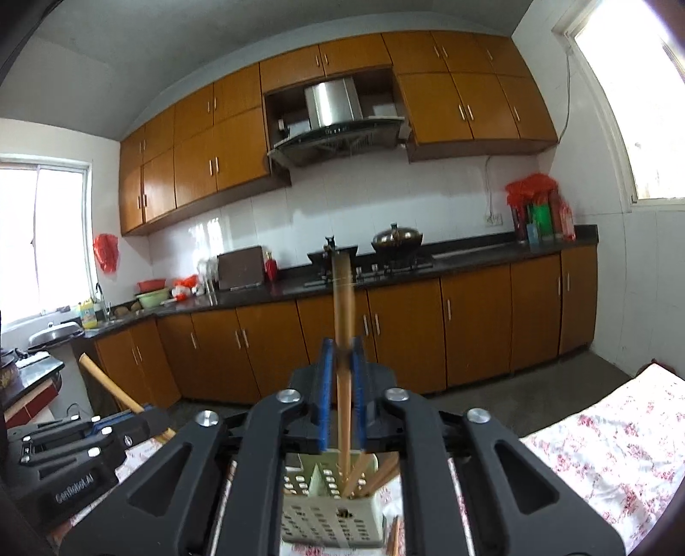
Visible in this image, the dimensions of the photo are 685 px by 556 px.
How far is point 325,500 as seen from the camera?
16.5 centimetres

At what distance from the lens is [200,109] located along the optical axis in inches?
58.66

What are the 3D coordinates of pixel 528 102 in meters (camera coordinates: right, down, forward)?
(1.296, -1.228, 1.179)

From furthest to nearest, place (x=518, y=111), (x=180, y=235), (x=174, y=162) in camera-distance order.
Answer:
(x=180, y=235)
(x=174, y=162)
(x=518, y=111)

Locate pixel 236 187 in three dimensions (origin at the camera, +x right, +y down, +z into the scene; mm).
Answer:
(-697, -599, 1569)

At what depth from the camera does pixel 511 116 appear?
122.9 cm

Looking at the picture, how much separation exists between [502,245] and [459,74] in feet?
4.02

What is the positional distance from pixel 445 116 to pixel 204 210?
1905mm

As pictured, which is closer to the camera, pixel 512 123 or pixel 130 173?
pixel 512 123

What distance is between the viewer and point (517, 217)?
155.5 cm

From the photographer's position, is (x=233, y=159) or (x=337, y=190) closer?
(x=233, y=159)

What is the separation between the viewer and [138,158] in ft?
5.32

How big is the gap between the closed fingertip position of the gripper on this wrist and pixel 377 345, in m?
1.27

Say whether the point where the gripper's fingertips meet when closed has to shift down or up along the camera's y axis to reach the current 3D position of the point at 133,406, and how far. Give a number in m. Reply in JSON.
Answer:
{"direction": "down", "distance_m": 0.043}

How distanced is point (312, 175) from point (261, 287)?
0.88 m

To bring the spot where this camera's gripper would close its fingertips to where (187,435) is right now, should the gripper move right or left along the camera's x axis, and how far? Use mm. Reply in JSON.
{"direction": "left", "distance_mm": 45}

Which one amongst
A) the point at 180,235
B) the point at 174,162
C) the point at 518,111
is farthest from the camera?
the point at 180,235

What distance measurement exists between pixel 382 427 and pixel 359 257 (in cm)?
169.6

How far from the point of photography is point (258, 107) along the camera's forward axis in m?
1.44

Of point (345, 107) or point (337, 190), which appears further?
point (337, 190)

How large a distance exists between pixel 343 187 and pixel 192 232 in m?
1.38

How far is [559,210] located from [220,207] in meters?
2.51

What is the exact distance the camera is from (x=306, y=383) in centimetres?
8.8

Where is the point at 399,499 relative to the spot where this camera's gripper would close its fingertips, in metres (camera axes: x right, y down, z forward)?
(0.075, 0.259, 0.125)

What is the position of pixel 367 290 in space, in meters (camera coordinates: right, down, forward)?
(0.128, 0.061, 1.321)

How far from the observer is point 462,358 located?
129.7 cm

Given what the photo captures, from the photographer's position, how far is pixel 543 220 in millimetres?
1408
